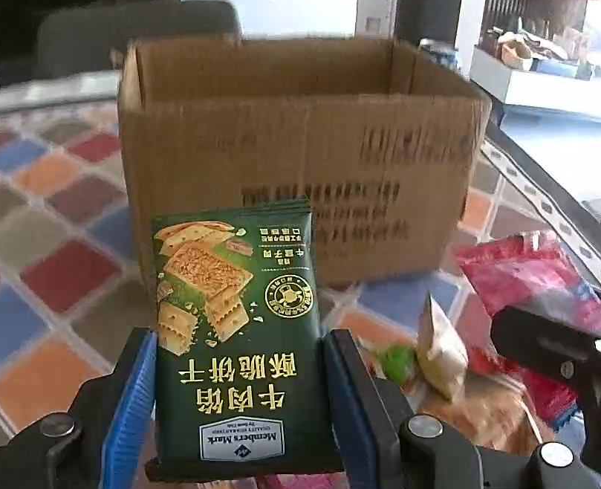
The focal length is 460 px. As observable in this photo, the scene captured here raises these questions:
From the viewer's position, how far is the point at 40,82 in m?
0.649

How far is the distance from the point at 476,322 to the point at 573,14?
279.1 centimetres

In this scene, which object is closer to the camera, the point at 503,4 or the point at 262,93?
the point at 262,93

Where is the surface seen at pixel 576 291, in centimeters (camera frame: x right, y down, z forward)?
(10.2, 1.8, 14.5)

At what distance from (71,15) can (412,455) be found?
2.696 ft

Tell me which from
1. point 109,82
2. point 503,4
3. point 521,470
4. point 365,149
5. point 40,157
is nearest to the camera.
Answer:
point 521,470

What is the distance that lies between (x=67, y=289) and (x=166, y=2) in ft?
1.945

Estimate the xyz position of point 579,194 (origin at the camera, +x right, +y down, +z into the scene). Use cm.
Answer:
(137.7, -22.4, 192.7)

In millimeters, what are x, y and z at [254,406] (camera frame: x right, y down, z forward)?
(-11, 41, 110)

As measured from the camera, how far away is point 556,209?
0.461 metres

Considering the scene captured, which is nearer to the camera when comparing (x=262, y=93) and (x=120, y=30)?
(x=262, y=93)

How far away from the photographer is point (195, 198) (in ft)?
0.851

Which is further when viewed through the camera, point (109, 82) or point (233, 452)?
point (109, 82)

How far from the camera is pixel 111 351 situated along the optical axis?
0.281 metres

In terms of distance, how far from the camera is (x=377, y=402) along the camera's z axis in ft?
0.316

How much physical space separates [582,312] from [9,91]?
0.811 metres

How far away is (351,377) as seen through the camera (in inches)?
4.19

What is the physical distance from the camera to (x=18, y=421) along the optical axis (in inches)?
8.96

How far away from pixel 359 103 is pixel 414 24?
358.3cm

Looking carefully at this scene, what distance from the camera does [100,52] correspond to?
0.677 m

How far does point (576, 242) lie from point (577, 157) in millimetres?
2291

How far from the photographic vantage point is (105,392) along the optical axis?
0.090 meters

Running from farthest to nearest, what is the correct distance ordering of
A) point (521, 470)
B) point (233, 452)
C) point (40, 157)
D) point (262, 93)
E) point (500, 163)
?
point (500, 163)
point (40, 157)
point (262, 93)
point (233, 452)
point (521, 470)
